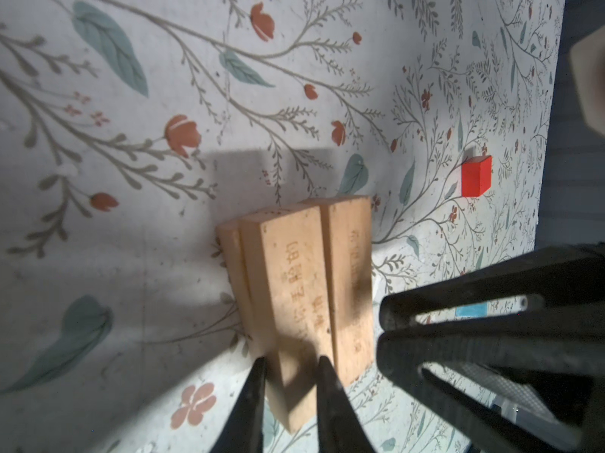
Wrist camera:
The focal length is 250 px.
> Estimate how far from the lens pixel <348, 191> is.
14.3cm
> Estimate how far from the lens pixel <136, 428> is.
8.4cm
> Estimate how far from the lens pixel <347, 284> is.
10.3cm
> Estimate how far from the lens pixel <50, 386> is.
6.8cm
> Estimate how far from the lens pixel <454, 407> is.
8.8cm
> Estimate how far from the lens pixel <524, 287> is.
10.4cm
